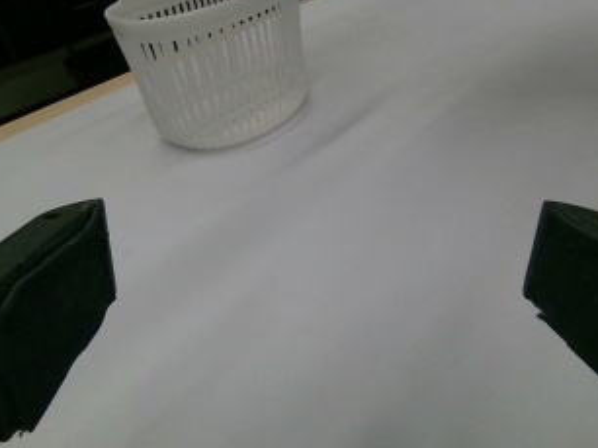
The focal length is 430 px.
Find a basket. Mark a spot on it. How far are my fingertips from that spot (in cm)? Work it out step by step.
Where the fingertips would meet: at (325, 241), depth ≈ 11.4 cm
Basket: at (208, 32), depth ≈ 24.9 cm
Forward = object depth - fingertip depth = 24.9 - 11.4 = 13.5 cm
Right of the fingertips ≈ -5.7 cm
Down from the fingertips ≈ -11.4 cm
Total distance = sqrt(forward^2 + right^2 + down^2) = sqrt(13.5^2 + (-5.7)^2 + (-11.4)^2) = 18.6 cm
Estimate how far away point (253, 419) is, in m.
0.154
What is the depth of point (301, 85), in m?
0.322
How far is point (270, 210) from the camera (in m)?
0.246
